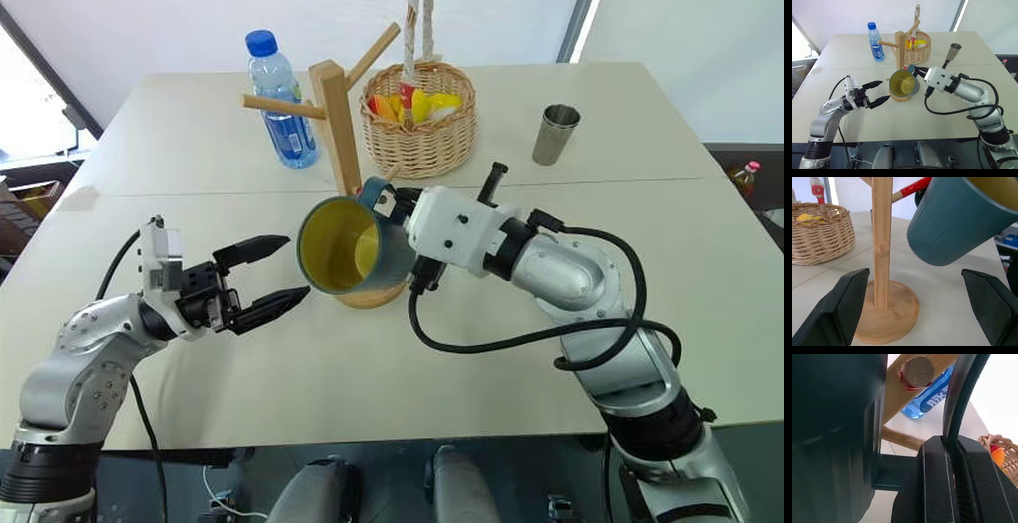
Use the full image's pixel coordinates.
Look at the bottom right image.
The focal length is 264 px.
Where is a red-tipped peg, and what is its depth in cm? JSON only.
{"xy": [917, 370], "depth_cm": 14.5}
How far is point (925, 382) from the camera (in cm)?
14.9
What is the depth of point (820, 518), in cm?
9.5
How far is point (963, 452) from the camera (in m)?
0.079
